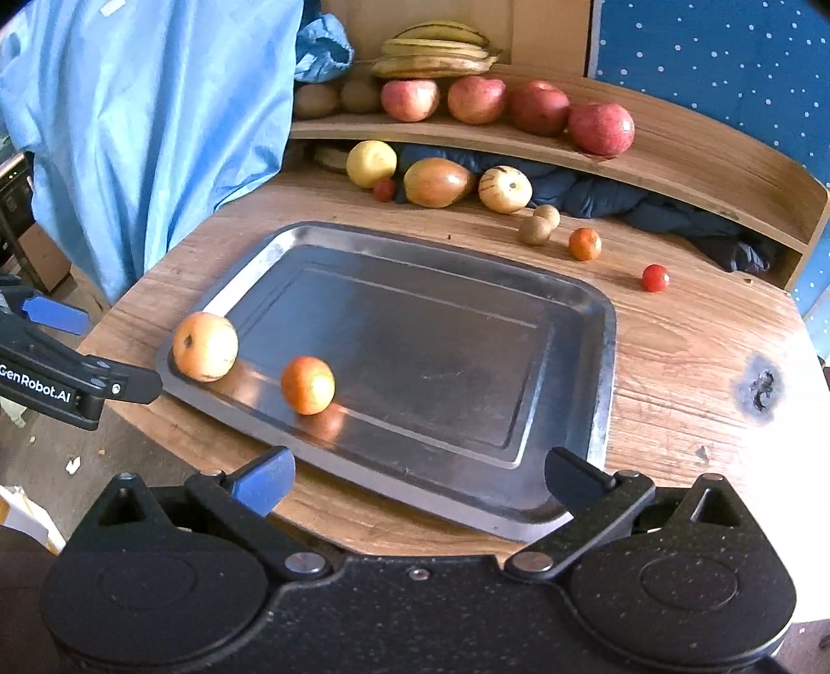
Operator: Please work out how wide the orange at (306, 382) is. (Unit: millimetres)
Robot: It's about 31 millimeters across.
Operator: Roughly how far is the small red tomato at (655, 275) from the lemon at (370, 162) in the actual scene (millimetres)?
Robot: I get 293 millimeters.
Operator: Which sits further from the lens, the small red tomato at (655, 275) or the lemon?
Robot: the lemon
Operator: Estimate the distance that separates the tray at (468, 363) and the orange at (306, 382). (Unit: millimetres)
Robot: Roughly 100 millimeters.
